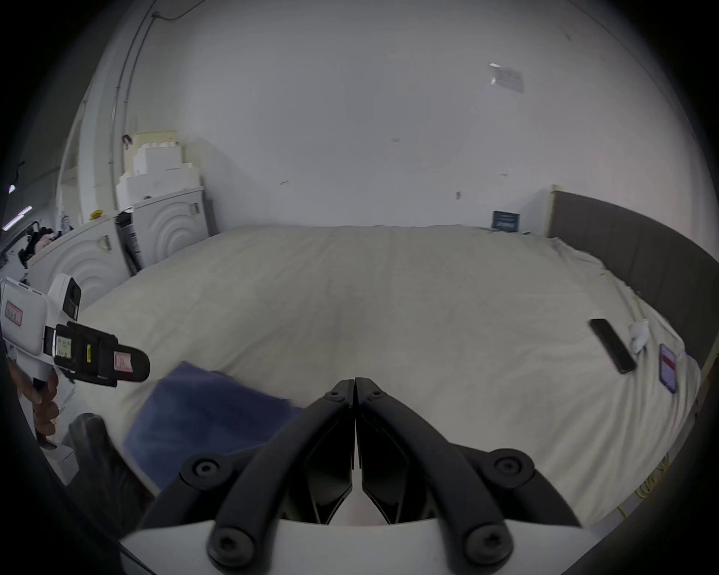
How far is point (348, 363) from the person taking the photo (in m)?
0.283

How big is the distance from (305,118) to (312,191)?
1.467 feet

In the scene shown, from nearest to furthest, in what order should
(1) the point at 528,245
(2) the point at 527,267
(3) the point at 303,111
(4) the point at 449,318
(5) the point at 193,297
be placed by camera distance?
(4) the point at 449,318 < (5) the point at 193,297 < (2) the point at 527,267 < (1) the point at 528,245 < (3) the point at 303,111

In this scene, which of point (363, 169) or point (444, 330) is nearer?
point (444, 330)

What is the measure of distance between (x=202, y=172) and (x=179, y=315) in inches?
54.48

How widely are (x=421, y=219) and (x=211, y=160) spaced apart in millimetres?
1477

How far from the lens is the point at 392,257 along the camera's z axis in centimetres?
62.3

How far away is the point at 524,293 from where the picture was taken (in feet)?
1.351

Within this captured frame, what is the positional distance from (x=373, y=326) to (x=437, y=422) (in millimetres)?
186

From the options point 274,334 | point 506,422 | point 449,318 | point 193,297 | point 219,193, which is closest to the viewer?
point 506,422

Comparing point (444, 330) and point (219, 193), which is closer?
point (444, 330)

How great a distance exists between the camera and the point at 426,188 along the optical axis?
102.8 centimetres

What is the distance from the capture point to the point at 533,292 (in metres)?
0.411

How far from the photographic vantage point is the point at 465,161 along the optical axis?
917 millimetres

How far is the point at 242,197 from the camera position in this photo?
1.190 m

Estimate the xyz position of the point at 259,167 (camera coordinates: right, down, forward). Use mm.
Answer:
(-616, -745, 1085)

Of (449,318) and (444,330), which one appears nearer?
(444,330)

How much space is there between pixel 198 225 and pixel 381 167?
3.915 feet

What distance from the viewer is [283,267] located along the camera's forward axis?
576mm

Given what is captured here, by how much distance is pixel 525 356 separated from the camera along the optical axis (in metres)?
0.260

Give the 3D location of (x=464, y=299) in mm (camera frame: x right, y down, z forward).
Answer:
(217, 24, 409)

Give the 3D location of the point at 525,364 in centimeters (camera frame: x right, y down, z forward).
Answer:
(25.2, 11.6, 24.8)

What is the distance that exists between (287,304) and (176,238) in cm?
111.9
